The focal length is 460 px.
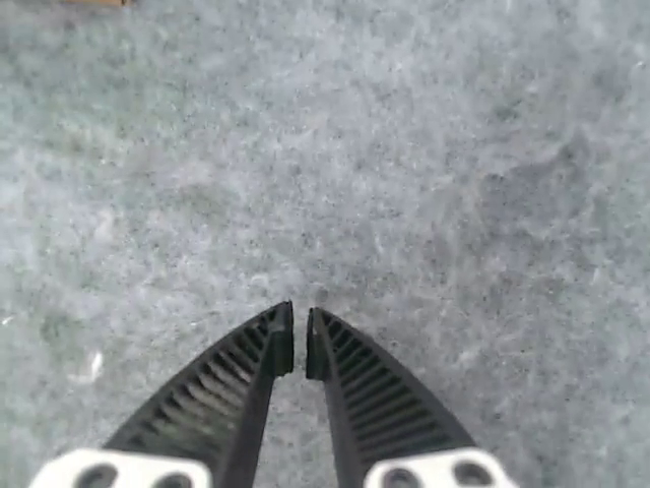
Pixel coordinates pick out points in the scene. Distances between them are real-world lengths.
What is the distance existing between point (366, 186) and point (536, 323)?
0.068 m

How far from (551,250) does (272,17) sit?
0.119 m

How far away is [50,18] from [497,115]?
152 millimetres

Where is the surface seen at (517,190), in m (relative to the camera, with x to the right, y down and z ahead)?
(0.059, -0.017, 0.148)

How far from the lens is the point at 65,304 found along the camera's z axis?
0.140m

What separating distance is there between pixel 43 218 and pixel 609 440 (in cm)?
18.8

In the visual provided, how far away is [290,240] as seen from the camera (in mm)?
145

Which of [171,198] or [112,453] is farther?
[171,198]

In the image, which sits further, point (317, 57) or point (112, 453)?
point (317, 57)

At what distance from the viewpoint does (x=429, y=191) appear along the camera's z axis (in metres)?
0.147

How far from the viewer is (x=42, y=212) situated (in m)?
0.144

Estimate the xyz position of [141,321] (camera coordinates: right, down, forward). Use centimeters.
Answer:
(-5.9, 2.4, 14.1)

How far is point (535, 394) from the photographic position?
0.461ft

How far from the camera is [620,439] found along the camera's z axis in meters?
0.140

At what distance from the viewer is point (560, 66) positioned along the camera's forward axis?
0.152 m

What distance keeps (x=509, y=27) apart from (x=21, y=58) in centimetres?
16.2

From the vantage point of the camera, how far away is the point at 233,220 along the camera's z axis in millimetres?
145

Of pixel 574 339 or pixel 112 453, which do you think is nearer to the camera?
pixel 112 453

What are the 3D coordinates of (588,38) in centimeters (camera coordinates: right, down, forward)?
(8.5, -6.9, 15.3)

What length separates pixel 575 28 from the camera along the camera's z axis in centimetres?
15.4

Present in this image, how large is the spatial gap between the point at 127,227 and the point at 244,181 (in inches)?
1.54
